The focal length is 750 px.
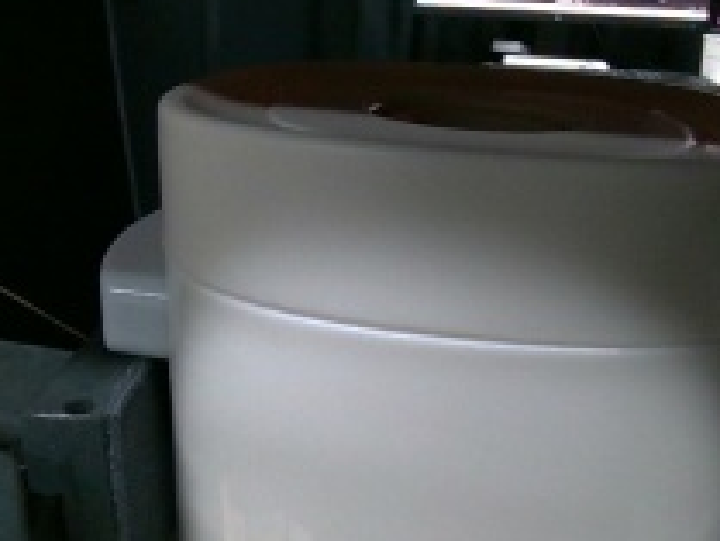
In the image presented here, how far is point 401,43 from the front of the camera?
197.5 centimetres

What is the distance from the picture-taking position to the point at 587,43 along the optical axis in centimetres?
183.3

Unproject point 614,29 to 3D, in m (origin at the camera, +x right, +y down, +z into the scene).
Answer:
(0.618, -0.585, 1.802)

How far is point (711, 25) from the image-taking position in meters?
1.68

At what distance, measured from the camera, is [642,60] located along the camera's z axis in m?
1.80

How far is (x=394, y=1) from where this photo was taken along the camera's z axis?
1.95 meters

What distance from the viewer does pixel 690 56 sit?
1744 millimetres

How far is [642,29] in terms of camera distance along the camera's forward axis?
1780mm

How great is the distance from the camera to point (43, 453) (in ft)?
0.22

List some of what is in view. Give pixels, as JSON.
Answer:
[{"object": "white jar", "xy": [470, 377]}]
